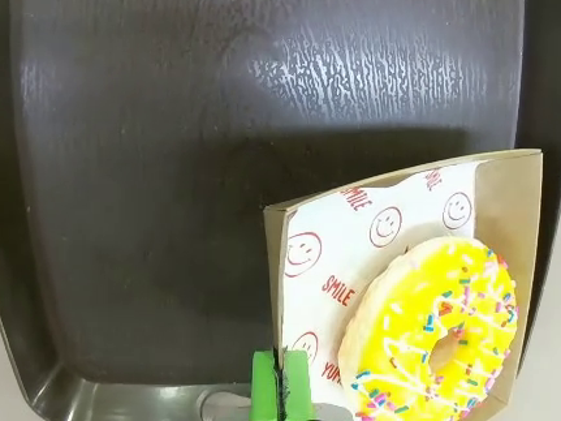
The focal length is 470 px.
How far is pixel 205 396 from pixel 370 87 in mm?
190

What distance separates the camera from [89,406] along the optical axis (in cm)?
24.5

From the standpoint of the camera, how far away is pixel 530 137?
8.71 inches

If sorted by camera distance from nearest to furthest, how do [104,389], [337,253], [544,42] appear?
[337,253] < [544,42] < [104,389]

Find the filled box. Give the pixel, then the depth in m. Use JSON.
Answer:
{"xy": [509, 210], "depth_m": 0.190}

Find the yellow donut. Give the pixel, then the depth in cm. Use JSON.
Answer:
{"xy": [398, 347], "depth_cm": 17.2}

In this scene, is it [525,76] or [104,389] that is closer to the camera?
[525,76]

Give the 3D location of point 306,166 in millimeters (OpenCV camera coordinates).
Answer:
(12, -21, 223)

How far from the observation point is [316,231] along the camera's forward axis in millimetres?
159

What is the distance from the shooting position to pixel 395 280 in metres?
0.169

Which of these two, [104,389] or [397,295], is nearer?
[397,295]

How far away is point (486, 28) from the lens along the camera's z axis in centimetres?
20.8

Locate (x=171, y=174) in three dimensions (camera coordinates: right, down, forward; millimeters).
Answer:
(-52, -17, 219)

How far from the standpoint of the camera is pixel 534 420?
30.7cm

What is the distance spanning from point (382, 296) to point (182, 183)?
0.354ft

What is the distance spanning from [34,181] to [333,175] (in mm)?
148

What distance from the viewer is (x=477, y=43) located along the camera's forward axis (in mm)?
210

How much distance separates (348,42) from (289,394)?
0.510 feet

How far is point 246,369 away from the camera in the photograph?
0.257 m
